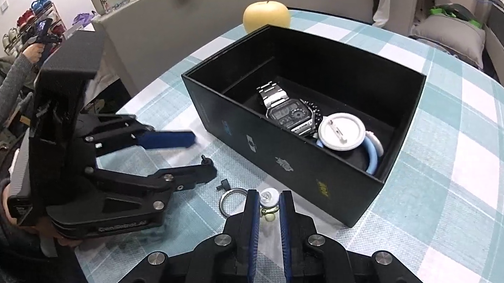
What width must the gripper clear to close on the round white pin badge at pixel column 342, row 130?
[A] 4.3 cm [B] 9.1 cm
A
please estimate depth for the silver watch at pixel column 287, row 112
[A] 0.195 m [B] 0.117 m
A
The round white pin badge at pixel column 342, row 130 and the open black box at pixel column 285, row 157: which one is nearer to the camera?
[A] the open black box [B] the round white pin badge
A
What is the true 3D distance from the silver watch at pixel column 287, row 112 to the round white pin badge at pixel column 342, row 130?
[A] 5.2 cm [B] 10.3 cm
A
